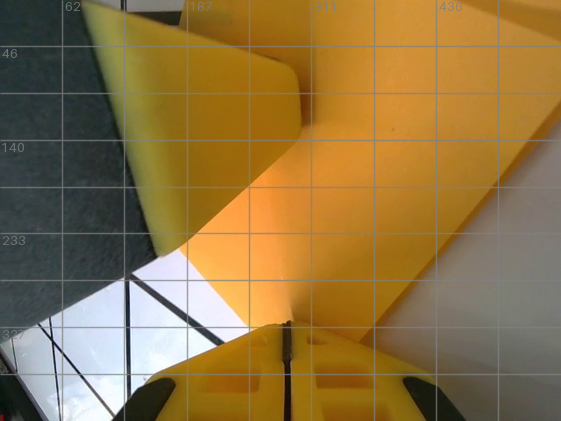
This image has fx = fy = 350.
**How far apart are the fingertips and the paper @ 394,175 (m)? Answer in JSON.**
{"answer_m": 0.052}

